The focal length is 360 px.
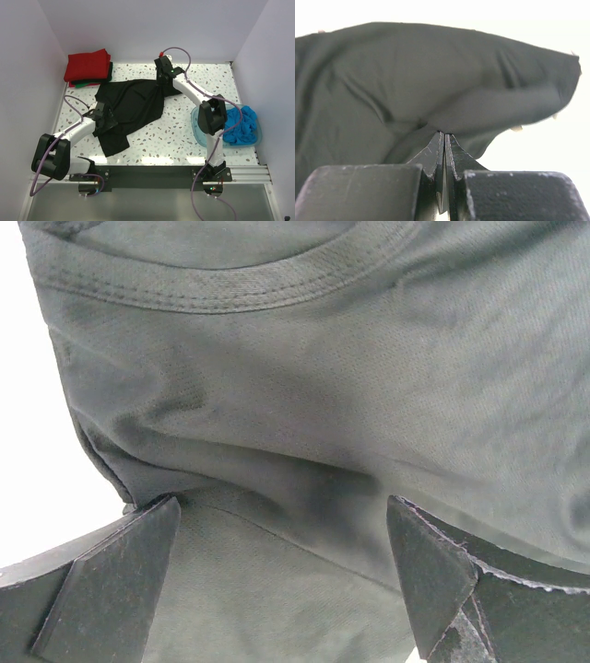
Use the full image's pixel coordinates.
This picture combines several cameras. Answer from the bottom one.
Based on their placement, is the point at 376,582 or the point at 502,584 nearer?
the point at 502,584

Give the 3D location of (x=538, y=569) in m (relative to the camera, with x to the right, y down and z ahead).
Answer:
(0.050, 0.026, 0.075)

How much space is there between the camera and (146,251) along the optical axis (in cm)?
11.2

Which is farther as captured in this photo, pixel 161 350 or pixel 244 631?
pixel 244 631

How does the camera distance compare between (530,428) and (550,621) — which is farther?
(530,428)

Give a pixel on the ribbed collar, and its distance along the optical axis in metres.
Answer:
(211, 290), 0.115 metres

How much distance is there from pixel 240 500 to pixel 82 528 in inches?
2.66

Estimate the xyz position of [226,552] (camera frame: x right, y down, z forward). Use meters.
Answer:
(-0.034, 0.049, 0.165)

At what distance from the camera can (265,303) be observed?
0.387ft

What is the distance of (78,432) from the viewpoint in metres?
0.132

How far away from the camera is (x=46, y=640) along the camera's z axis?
2.79 inches

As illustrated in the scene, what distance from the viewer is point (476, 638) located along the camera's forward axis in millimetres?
76

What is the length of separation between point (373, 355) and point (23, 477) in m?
0.144

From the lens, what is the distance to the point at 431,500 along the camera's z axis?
0.169 meters

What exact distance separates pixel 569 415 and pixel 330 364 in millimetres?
119

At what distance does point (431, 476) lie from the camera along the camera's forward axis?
16.3 cm

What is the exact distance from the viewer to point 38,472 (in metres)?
0.140

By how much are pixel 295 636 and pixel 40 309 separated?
0.586 feet
